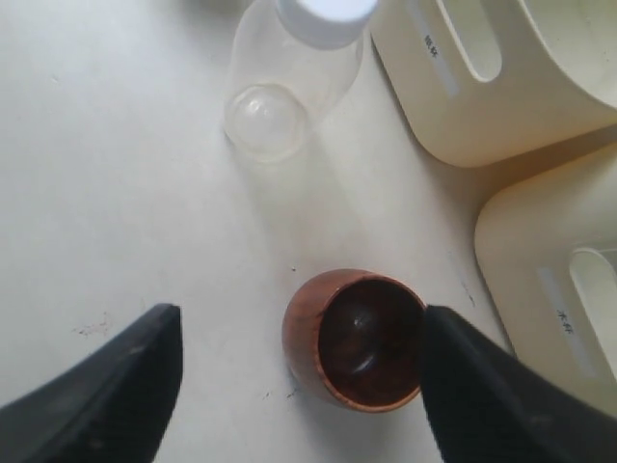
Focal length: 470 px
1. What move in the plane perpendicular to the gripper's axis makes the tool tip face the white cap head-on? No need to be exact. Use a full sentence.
The gripper is lined up with the white cap once it moves 0in to the right and 3in up.
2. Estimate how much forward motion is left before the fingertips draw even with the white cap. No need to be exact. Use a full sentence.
Depth-wise, along the approach, the white cap lies in front of the fingers by 4in.
